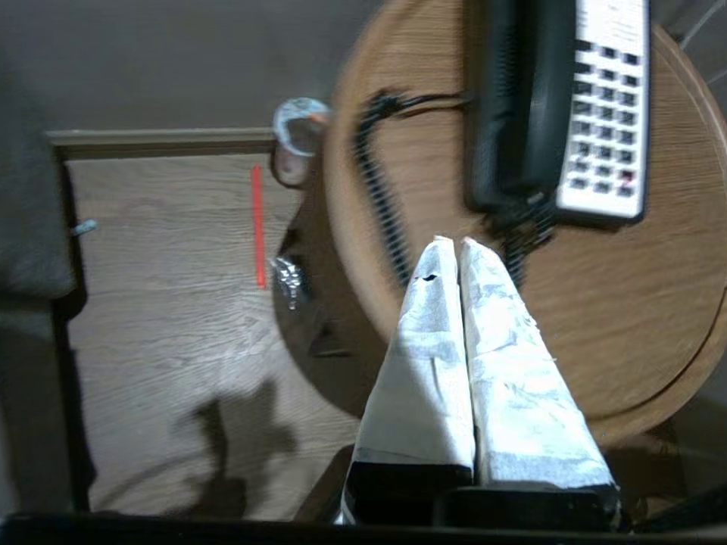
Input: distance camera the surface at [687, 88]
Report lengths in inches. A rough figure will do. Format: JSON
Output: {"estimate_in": 18}
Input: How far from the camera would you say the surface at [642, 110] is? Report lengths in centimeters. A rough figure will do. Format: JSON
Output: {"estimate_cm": 38}
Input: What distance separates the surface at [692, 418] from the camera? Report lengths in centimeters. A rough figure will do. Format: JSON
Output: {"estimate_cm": 103}
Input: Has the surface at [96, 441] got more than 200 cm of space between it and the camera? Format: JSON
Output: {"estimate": false}
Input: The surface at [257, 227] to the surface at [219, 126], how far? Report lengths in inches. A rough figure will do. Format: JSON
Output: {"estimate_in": 7}
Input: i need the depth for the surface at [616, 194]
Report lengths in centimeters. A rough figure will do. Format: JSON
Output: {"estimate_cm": 37}
